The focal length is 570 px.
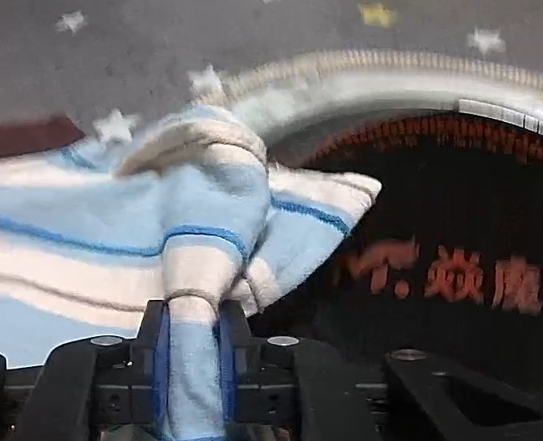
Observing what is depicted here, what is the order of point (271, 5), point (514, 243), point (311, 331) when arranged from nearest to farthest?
1. point (311, 331)
2. point (514, 243)
3. point (271, 5)

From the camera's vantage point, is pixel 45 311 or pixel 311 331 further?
pixel 311 331

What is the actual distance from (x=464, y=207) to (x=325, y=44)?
0.148 metres

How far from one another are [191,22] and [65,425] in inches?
13.34

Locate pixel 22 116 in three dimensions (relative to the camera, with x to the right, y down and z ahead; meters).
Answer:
(-0.139, -0.057, 0.300)

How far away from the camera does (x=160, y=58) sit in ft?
1.103

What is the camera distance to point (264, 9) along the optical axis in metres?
0.378

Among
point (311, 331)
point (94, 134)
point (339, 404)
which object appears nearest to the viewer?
point (339, 404)

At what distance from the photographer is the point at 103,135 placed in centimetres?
28.5

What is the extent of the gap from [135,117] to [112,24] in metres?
0.116

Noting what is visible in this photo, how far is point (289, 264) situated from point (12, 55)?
279mm

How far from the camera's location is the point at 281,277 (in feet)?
0.565

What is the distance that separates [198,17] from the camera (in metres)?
0.373

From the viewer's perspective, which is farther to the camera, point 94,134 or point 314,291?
point 94,134

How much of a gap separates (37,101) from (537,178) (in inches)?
10.80

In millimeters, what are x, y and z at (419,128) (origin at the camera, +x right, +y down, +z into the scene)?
(76, -46, 288)

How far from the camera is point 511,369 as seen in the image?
195 millimetres

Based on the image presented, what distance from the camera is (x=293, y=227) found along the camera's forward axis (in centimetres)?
17.5

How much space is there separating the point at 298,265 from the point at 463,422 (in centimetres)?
10.5

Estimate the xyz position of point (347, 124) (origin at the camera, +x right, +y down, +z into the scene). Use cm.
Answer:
(3.9, -4.8, 29.2)

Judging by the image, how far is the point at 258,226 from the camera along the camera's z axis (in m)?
0.171

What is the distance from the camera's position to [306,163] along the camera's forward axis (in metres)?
0.272

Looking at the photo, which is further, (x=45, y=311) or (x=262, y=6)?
(x=262, y=6)
